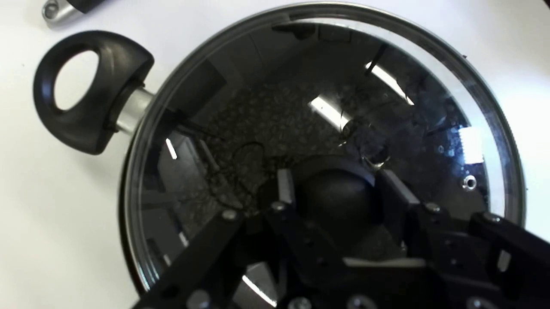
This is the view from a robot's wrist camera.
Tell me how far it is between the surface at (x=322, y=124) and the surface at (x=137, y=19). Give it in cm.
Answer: 23.0 centimetres.
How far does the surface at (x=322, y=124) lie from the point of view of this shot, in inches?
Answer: 8.5 inches.
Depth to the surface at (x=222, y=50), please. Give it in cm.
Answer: 22.8 centimetres.
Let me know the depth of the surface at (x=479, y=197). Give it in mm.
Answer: 205 millimetres.
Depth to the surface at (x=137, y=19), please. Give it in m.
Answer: 0.317 metres.
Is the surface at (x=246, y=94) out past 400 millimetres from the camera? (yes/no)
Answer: No.
